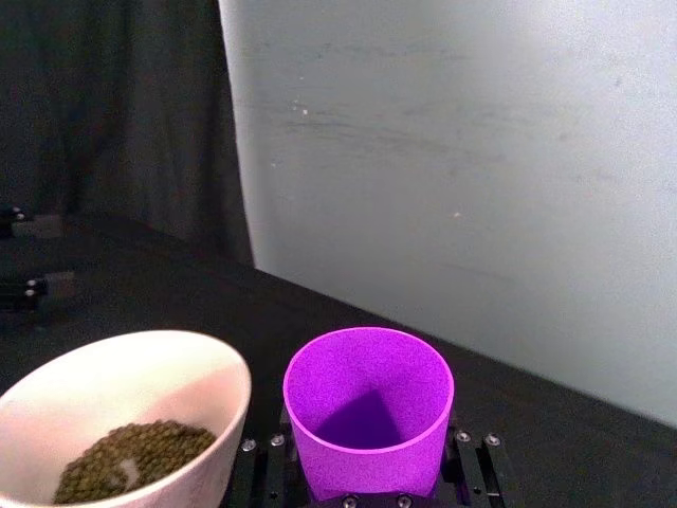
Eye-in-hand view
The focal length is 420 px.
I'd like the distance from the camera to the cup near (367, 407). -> Approximately 6.4 inches.
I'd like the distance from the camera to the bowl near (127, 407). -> Approximately 11.0 inches.
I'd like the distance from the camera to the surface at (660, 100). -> Approximately 19.4 inches.
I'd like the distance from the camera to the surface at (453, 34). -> Approximately 23.8 inches.
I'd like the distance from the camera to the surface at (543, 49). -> Approximately 21.5 inches.
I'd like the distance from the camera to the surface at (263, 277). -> Approximately 21.0 inches.
